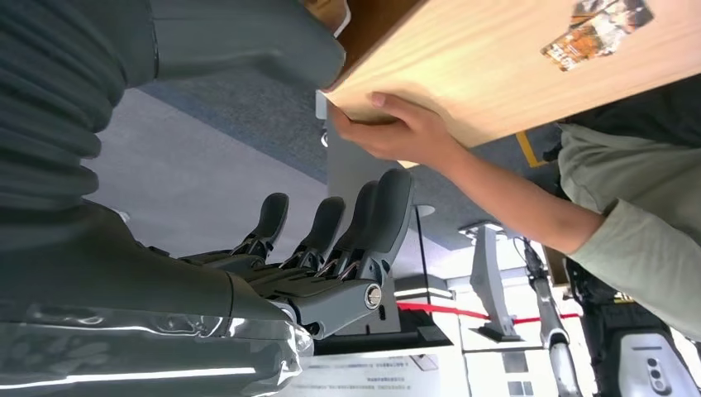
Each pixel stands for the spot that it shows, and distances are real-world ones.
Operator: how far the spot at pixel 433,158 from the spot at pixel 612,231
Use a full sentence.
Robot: The segment joining the spot at pixel 433,158 and the spot at pixel 612,231 has a length of 28.6 cm.
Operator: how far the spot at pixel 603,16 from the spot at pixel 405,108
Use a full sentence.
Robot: The segment joining the spot at pixel 603,16 and the spot at pixel 405,108 has a length of 20.1 cm.
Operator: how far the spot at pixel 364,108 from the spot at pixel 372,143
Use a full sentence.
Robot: The segment joining the spot at pixel 364,108 and the spot at pixel 372,143 has a length of 4.3 cm.
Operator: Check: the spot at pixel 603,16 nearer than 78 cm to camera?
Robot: yes
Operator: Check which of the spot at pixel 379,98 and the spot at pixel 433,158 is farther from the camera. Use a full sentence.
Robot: Looking at the spot at pixel 379,98 and the spot at pixel 433,158, the one further back is the spot at pixel 433,158.
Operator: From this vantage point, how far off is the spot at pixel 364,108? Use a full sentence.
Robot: The estimated depth of the spot at pixel 364,108 from the camera is 43.4 cm.
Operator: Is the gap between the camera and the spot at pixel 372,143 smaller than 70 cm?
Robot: yes
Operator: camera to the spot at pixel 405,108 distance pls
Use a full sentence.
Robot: From where the picture was taken, the spot at pixel 405,108 is about 41.7 cm away.
